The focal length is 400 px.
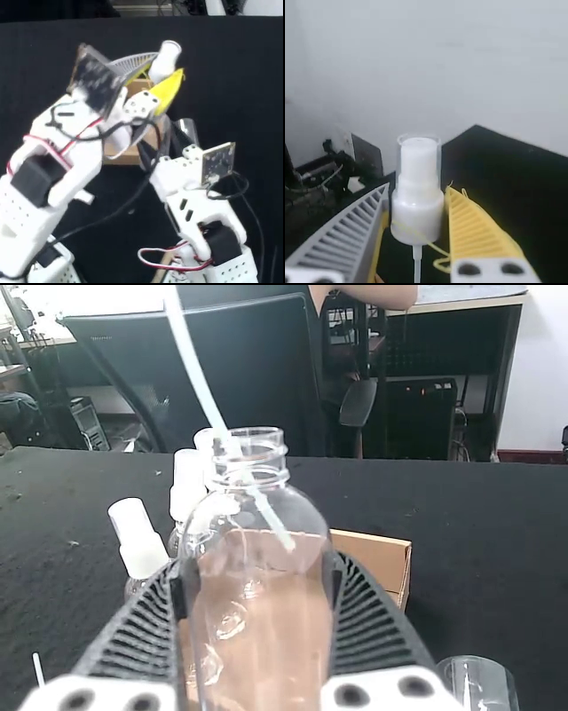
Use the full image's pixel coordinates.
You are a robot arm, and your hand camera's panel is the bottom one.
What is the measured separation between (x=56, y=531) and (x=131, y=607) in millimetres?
392

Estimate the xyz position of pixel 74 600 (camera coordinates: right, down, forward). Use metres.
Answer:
(-0.176, 0.092, 0.349)

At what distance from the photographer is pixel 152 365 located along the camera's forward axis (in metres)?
0.797

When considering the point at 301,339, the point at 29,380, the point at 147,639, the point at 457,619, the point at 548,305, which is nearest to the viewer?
the point at 147,639

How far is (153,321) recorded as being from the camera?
0.730m

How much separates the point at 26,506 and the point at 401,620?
51.9cm

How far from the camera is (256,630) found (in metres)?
0.114

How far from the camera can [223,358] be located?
2.458ft

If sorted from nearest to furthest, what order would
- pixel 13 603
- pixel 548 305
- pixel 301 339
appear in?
pixel 13 603, pixel 301 339, pixel 548 305

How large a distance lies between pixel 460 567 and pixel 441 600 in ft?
0.123

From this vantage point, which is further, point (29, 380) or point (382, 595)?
point (29, 380)

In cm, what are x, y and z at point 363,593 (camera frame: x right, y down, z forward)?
(2.3, 2.6, 10.7)

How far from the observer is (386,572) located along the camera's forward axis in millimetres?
299

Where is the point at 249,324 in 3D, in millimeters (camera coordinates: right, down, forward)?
(-51, -298, 707)

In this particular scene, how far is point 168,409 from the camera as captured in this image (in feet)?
2.824

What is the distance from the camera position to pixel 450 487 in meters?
0.395

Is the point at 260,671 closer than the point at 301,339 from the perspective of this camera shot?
Yes

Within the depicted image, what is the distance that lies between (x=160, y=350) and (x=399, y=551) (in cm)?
65.4

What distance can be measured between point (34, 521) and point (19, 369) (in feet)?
5.351

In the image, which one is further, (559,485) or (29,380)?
(29,380)

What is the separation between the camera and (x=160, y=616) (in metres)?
0.099

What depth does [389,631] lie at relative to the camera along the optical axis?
93 mm

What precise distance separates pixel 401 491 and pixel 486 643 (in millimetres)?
172
